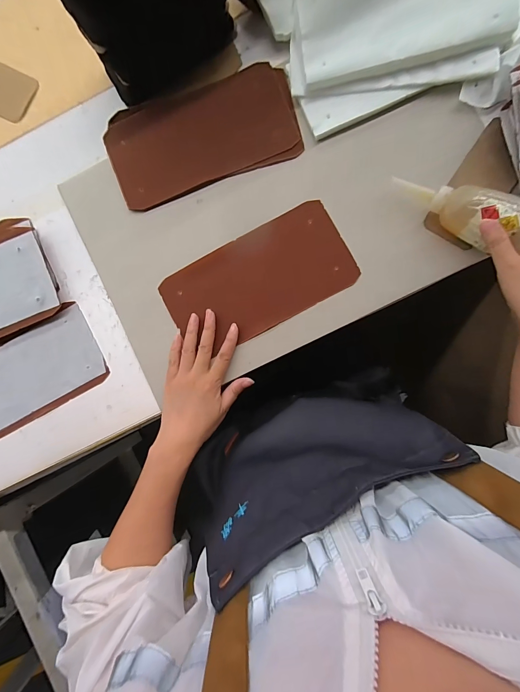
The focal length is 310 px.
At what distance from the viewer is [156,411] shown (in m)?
0.425

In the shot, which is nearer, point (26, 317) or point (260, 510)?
point (260, 510)

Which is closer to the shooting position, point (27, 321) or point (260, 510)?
point (260, 510)

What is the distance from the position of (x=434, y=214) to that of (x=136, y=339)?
42.7 cm

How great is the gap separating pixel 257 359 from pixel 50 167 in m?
0.409

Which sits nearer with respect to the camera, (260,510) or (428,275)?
(260,510)

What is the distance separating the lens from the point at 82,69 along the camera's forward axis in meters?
0.451

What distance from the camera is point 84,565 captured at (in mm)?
380

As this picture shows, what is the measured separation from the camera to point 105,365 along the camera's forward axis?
1.418ft

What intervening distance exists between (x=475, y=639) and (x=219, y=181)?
0.497 m

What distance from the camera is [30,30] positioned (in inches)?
17.67

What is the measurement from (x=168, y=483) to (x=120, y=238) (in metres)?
0.335

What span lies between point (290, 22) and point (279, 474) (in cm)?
54.8

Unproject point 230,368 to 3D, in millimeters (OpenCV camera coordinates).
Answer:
(-41, 31, 421)

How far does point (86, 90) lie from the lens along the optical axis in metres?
0.455

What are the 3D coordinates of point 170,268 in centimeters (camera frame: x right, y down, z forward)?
(-12.9, -10.9, 44.1)

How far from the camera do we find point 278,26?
1.348 ft

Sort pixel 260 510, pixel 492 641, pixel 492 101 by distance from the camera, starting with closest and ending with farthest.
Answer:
pixel 492 641 < pixel 260 510 < pixel 492 101

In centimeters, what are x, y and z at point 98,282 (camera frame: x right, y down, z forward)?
(-23.2, -9.1, 44.0)

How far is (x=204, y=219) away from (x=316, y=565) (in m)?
0.418

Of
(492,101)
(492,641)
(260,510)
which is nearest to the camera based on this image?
(492,641)

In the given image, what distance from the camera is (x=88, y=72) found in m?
0.452

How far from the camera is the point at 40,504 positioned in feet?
2.034
